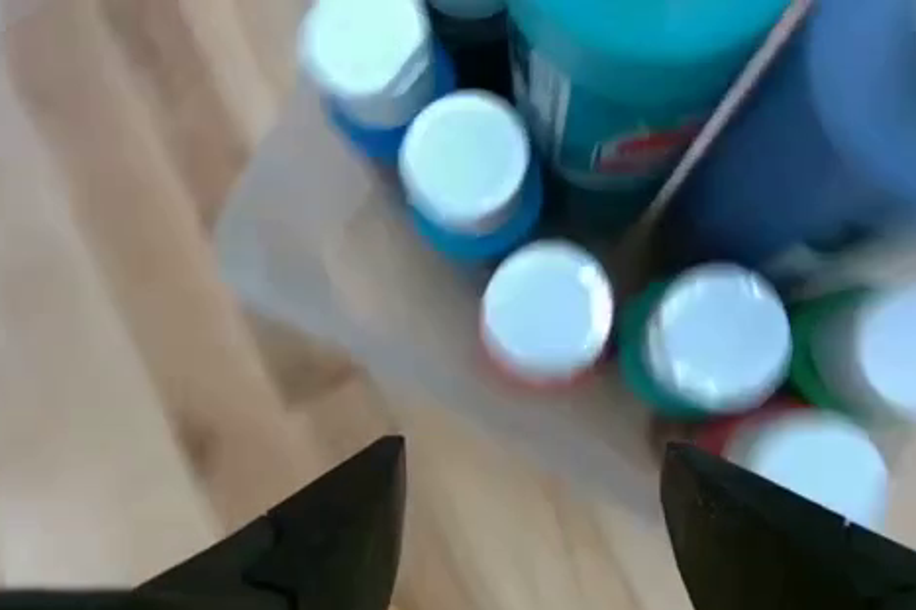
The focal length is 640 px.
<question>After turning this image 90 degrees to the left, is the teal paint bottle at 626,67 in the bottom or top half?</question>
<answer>top</answer>
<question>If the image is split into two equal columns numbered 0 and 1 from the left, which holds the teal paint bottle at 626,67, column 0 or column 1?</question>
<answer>column 1</answer>
